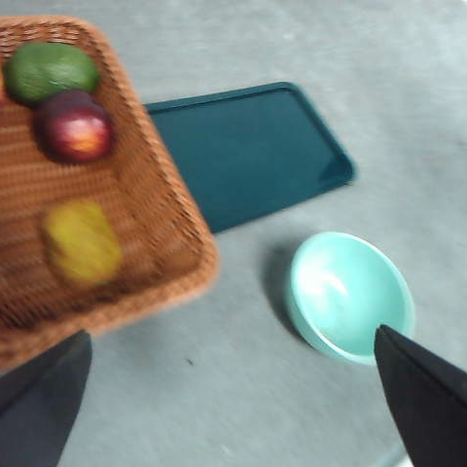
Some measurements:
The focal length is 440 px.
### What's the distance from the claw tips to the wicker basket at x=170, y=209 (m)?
0.265 m away.

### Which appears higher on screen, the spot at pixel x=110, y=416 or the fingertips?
In the photo, the fingertips appear higher than the spot at pixel x=110, y=416.

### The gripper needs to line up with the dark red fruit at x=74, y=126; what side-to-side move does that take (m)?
Roughly 0.134 m to the left.

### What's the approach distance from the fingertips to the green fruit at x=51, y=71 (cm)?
30.6 cm.

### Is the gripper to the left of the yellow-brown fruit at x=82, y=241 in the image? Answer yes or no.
No.

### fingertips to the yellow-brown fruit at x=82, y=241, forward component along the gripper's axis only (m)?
Roughly 0.199 m.

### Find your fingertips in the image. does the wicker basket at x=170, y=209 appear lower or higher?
In the image, the wicker basket at x=170, y=209 appears higher than the fingertips.

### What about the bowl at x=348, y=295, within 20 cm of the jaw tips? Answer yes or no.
No.

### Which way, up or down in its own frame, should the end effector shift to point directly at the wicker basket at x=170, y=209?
It's down in the gripper's frame.

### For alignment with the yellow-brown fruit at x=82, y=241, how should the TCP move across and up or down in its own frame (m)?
It's 0.114 m to the left and 0.049 m down.

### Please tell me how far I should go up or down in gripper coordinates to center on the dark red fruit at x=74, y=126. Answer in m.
The gripper should go 0.026 m up.

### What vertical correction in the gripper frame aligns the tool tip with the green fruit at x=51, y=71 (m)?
It's 0.068 m up.

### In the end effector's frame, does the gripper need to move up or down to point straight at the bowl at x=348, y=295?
To aim directly at the bowl at x=348, y=295, the end effector must shift, in its own frame, down.

